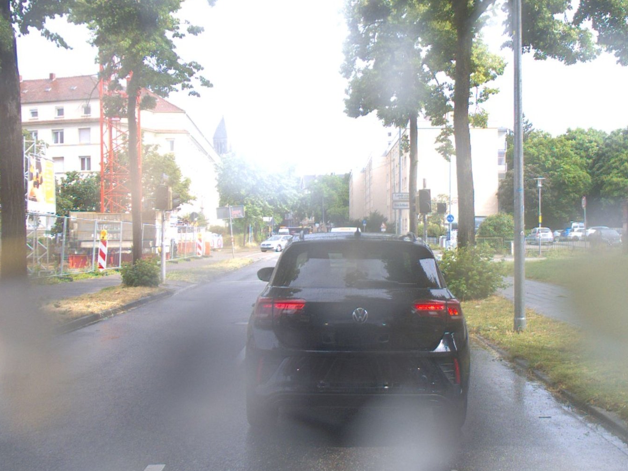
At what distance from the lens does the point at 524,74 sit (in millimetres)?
11904

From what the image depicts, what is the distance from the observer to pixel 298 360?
217 inches

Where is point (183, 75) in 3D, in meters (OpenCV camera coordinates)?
(-3.20, -3.75, 18.91)

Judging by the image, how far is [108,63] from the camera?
1901 cm

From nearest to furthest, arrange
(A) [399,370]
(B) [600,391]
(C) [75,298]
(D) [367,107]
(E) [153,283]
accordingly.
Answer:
(A) [399,370] < (B) [600,391] < (C) [75,298] < (E) [153,283] < (D) [367,107]

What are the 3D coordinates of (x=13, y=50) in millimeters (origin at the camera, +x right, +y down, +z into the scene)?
(-5088, -2997, 13186)

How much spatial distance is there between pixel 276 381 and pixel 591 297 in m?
13.2

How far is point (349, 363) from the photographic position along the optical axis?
5.38 meters

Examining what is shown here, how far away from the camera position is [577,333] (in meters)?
11.0

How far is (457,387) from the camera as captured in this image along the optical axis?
17.8 feet

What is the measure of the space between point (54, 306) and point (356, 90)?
17231 mm

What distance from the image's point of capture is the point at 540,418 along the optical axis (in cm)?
533

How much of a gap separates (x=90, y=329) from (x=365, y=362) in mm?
8954

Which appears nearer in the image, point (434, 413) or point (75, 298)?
point (434, 413)

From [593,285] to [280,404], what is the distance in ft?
49.7

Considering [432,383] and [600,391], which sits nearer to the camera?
[432,383]

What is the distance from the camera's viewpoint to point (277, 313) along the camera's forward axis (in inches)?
216

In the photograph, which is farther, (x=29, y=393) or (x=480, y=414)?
(x=29, y=393)

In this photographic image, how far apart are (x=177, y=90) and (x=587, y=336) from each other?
13675 millimetres

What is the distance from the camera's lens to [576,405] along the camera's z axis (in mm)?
7098

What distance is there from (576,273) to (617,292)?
252 inches

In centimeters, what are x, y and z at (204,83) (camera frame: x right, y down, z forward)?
(-261, -347, 1840)

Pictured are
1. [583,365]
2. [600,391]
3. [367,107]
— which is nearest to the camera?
[600,391]
